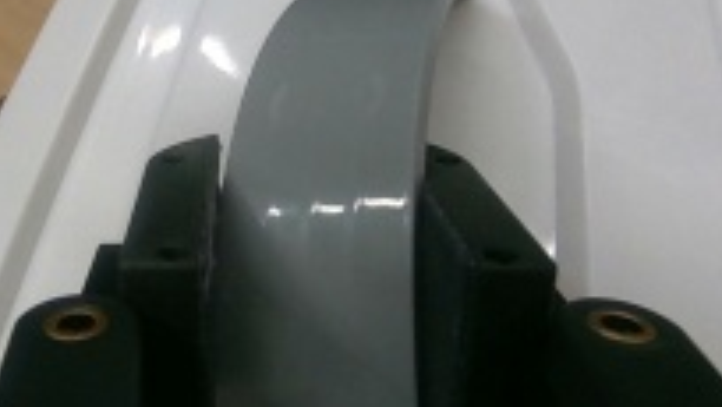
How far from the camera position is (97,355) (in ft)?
0.210

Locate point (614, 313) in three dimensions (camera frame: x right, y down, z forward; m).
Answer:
(0.023, 0.010, 0.078)

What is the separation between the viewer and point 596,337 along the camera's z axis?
0.244 ft

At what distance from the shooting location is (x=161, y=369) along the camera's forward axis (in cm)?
7.4

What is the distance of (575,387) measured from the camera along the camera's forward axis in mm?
71

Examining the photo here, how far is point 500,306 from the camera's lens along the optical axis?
76 millimetres

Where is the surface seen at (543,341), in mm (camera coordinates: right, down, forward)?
(17, 13, 78)

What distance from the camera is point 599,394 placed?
67 mm

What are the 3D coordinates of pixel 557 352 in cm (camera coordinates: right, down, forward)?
(1.7, 1.4, 7.5)

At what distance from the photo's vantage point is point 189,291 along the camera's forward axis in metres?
0.072

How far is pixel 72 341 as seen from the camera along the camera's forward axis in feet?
0.216

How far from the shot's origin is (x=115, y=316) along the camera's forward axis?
69 mm
